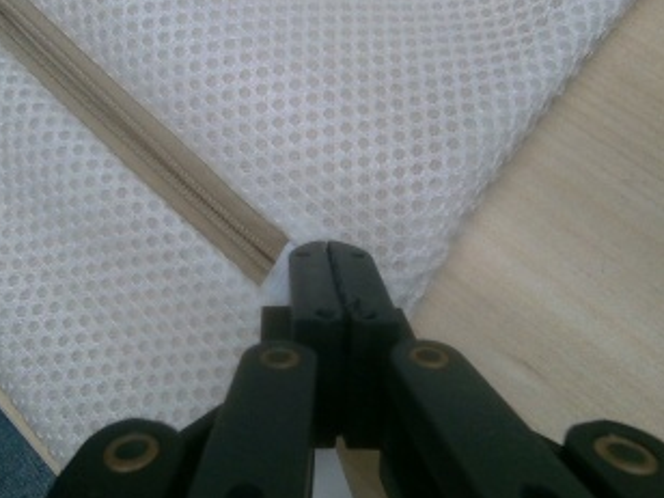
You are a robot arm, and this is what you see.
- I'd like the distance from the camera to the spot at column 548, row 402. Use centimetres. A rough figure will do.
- 11 cm
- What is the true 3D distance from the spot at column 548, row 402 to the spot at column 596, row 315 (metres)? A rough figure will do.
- 0.02 m
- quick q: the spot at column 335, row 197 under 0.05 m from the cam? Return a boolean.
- false
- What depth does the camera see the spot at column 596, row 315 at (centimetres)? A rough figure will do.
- 11 cm
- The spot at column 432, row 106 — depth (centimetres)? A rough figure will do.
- 11 cm
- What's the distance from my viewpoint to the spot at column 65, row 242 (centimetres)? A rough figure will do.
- 10 cm
